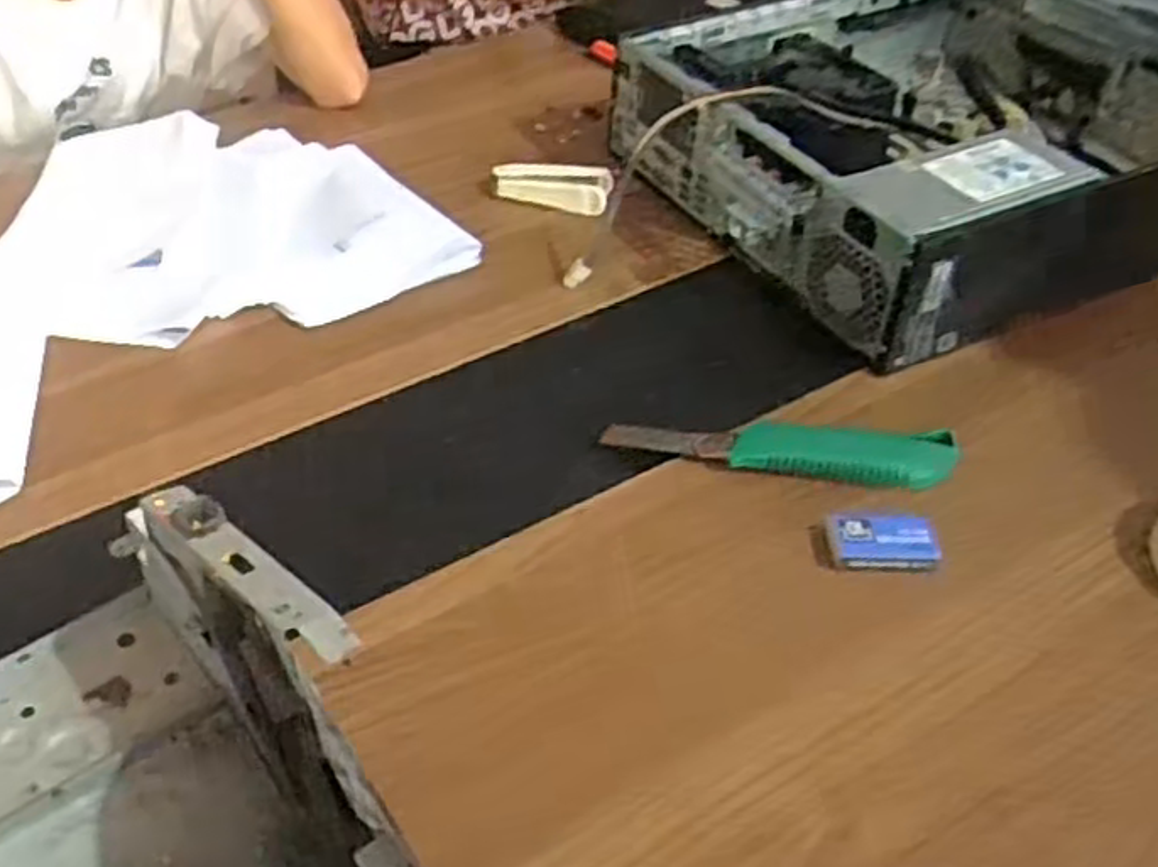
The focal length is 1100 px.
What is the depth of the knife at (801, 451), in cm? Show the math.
Edges: (599, 442), (958, 463)
Physical size parallel to the image plane ≈ 21.6 cm
Apparent size = √((958 - 599)² + (463 - 442)²) = 360 px
Depth = focal length · physical size / apparent size = 1100 · 21.6 / 360 = 66.0 cm
